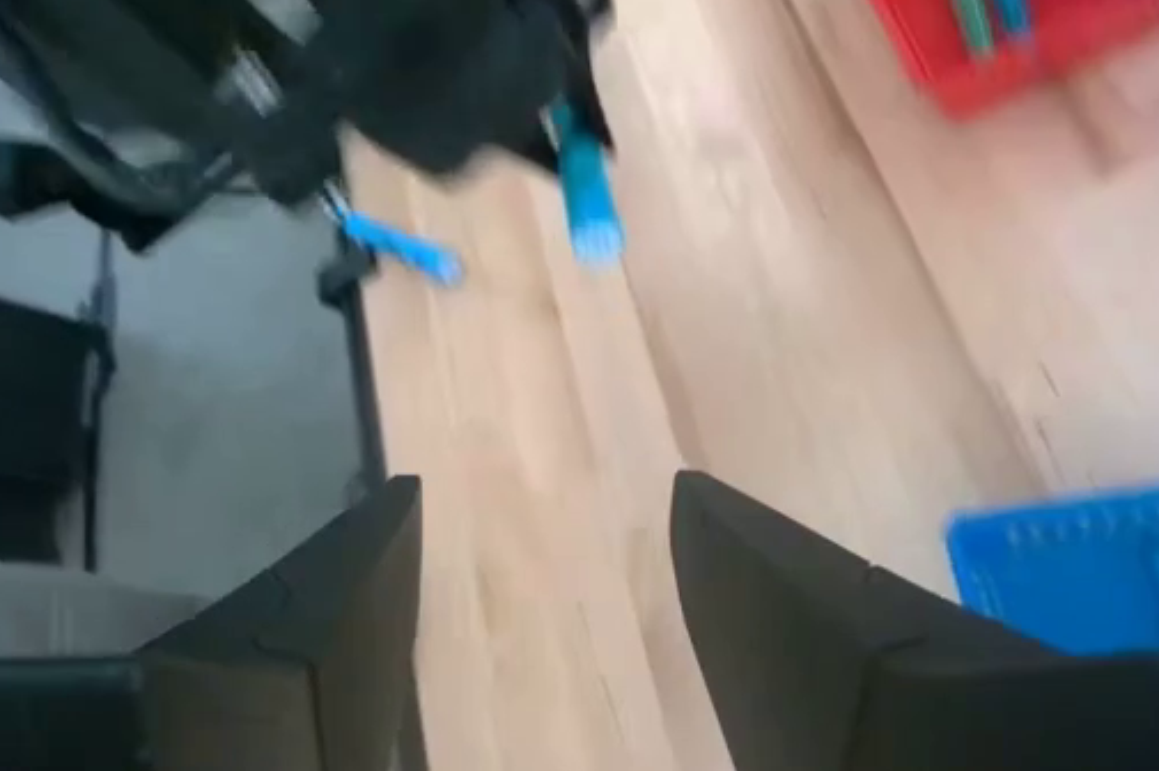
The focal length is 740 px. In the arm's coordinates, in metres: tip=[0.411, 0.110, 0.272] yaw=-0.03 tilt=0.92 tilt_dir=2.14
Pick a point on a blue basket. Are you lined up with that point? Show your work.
Blue basket: at (1056, 574)
Going straight down, the gripper lands at: (886, 601)
Gap right in the image: about 0.062 m
Gap up in the image: about 0.007 m
Image right, in the arm's axes = (cos(yaw), sin(yaw)) = (cos(-0.03), sin(-0.03)) = (1.000, -0.030)
Image up, in the arm's axes = (-sin(yaw), cos(yaw)) = (0.030, 1.000)
Move = gap right * image right + gap up * image up = 0.062 * (1.000, -0.030) + 0.007 * (0.030, 1.000) = (0.062, 0.005) m
Goal = tip + move = (0.411, 0.110) + (0.062, 0.005) = (0.473, 0.115) m
Length of the move = sqrt(0.062^2 + 0.005^2) = 0.062 m
Lined up (within 0.02 m)? 0.062 >= 0.02, so no
